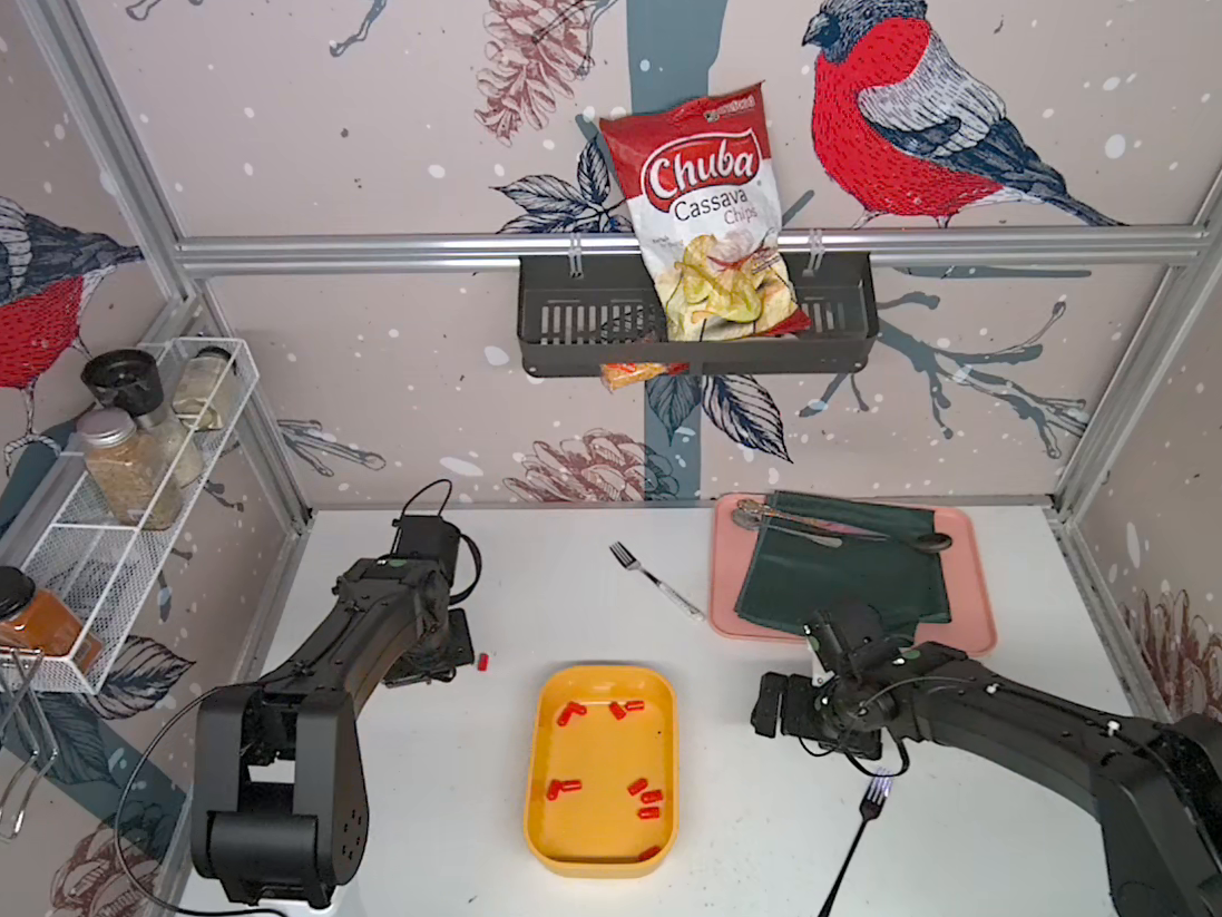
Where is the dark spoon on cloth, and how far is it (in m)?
(755, 513), 1.207 m
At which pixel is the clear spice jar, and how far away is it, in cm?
(205, 379), 87.7 cm
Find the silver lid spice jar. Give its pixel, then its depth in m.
(123, 459), 0.722 m
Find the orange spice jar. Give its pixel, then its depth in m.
(3, 602), 0.595 m
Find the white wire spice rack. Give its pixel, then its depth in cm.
(54, 624), 63.8 cm
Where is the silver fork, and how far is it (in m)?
(694, 611), 1.101 m
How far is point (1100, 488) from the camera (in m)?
1.21
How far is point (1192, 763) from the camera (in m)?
0.51
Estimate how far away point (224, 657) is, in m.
1.11
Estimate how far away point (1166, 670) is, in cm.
106.0
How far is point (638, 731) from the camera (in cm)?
97.9
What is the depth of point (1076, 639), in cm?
108.0
